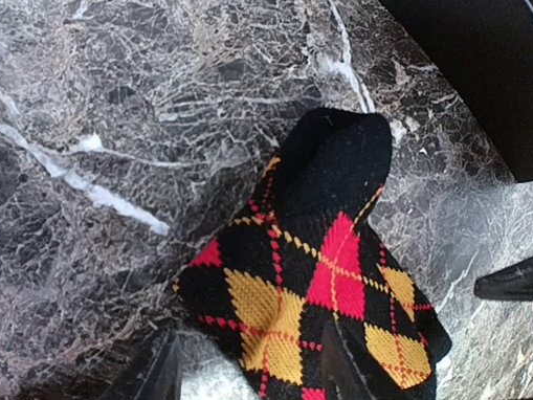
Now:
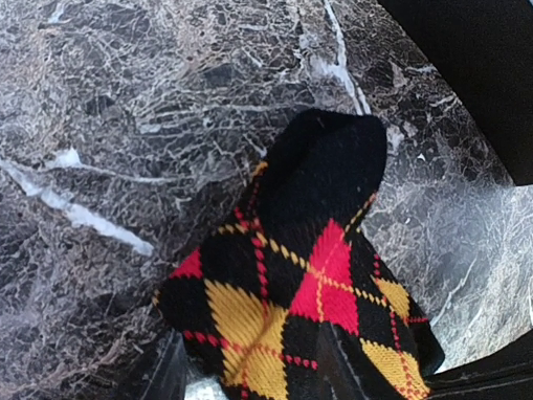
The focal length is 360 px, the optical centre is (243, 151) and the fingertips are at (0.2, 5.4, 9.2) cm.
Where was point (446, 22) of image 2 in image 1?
[446, 23]
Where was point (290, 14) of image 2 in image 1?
[298, 14]
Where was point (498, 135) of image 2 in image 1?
[499, 132]
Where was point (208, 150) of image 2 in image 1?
[222, 138]
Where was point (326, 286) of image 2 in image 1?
[338, 275]
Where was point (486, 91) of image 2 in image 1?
[485, 90]
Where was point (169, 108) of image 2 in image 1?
[185, 98]
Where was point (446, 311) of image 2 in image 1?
[449, 301]
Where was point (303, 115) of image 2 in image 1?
[312, 113]
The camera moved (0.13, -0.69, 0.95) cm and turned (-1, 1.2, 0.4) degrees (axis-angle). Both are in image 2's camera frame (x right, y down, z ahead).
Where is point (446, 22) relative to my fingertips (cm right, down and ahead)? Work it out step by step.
Match in image 1: (446, 23)
Lens distortion: too large to triangulate
Estimated depth ≈ 16.6 cm
Right of the camera ≈ 11.1 cm
Down from the camera ≈ -7.1 cm
From the fingertips = (right, down, depth) − fingertips = (11.1, -7.1, 16.6) − (0.2, 5.4, 9.2) = (10.9, -12.5, 7.4) cm
Is that point where the fingertips would close? no
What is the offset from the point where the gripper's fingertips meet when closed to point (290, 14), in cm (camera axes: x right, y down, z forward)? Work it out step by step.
Match in image 1: (298, 14)
Lens distortion: small
Corrected for the turn = (298, 14) rotated by (1, -1.2, -0.4) degrees = (290, 7)
Parallax in y = 7 − 14 = -7 px, too small to triangulate
Estimated depth ≈ 15.6 cm
Right of the camera ≈ 2.2 cm
Down from the camera ≈ -6.3 cm
From the fingertips = (right, down, depth) − fingertips = (2.2, -6.3, 15.6) − (0.2, 5.4, 9.2) = (2.0, -11.7, 6.4) cm
Is that point where the fingertips would close? no
